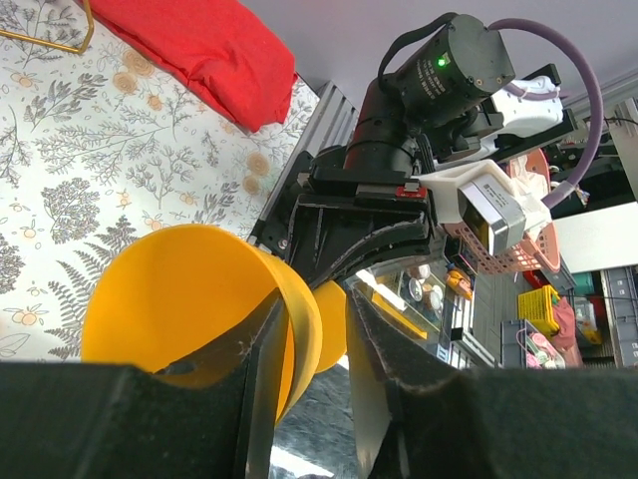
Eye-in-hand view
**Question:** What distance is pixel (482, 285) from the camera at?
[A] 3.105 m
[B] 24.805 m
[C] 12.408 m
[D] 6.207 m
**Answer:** A

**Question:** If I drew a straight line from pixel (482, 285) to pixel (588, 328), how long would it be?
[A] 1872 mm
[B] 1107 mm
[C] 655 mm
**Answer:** B

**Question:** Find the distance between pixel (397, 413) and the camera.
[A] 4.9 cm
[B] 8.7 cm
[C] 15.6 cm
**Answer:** A

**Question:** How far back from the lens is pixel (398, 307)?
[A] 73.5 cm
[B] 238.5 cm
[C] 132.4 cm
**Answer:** A

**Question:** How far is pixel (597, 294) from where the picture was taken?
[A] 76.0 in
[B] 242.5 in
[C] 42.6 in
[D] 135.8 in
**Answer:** D

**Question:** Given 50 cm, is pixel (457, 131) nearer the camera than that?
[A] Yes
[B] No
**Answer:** A

